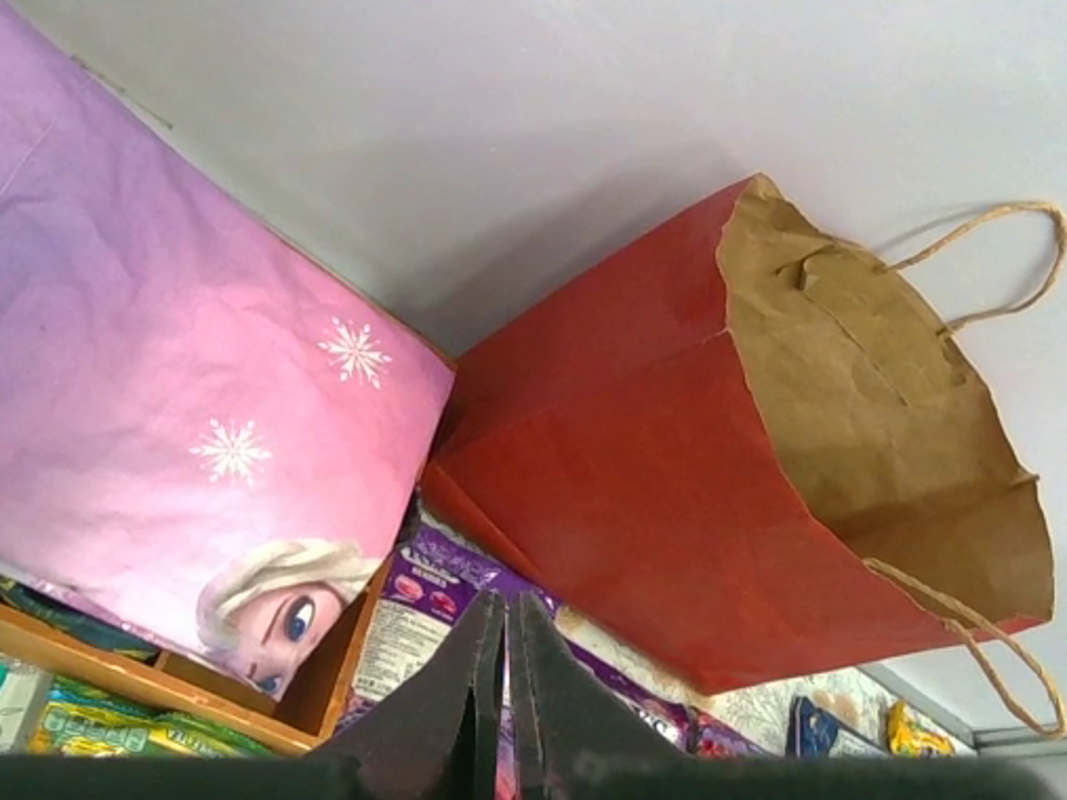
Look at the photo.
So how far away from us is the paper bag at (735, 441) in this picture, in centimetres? Roughly 34.6 centimetres
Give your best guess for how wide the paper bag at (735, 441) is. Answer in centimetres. Roughly 32.4 centimetres
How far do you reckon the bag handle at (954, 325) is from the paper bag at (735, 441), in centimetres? Roughly 24.3 centimetres
